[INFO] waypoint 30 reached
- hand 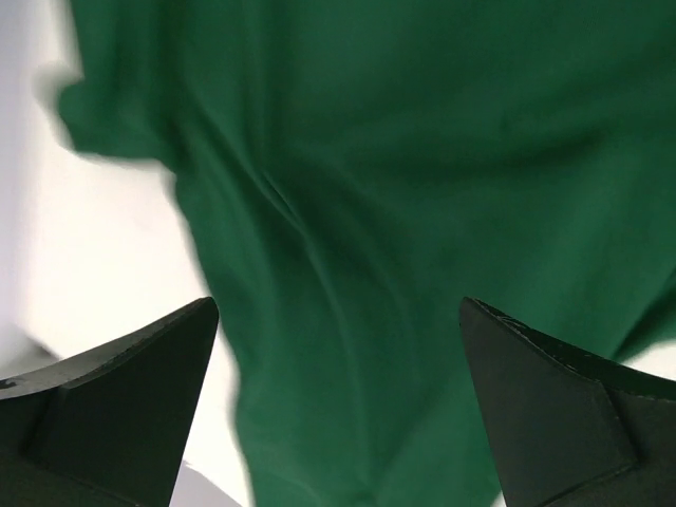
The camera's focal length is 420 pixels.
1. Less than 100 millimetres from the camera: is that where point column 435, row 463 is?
No
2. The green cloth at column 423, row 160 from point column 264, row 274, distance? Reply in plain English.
Straight-line distance, the green cloth at column 423, row 160 to point column 264, row 274: 128 millimetres.
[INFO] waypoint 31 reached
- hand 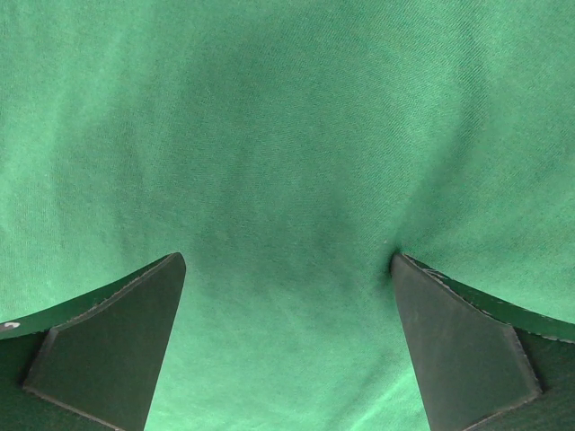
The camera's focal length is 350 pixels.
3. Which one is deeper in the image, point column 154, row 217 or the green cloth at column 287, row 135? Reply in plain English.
Of the pair the green cloth at column 287, row 135 and point column 154, row 217, the one farther out is point column 154, row 217.
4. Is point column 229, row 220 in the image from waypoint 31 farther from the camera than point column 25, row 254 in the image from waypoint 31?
No
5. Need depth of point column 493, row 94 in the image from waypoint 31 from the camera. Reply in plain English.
Seen from the camera, point column 493, row 94 in the image from waypoint 31 lies at a depth of 107 millimetres.
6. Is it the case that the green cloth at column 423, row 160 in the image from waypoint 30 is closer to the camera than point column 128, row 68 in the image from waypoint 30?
Yes
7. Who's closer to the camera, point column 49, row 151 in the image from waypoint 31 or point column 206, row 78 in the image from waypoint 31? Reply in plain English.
Between point column 206, row 78 in the image from waypoint 31 and point column 49, row 151 in the image from waypoint 31, the nearer to the camera turns out to be point column 206, row 78 in the image from waypoint 31.
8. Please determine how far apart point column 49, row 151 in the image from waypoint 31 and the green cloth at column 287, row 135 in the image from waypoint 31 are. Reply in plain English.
The actual distance between point column 49, row 151 in the image from waypoint 31 and the green cloth at column 287, row 135 in the image from waypoint 31 is close to 100 millimetres.
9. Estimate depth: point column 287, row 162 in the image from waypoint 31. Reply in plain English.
Point column 287, row 162 in the image from waypoint 31 lies at roughly 129 millimetres from the camera.
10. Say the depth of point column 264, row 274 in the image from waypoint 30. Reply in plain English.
Point column 264, row 274 in the image from waypoint 30 is at a depth of 275 millimetres.
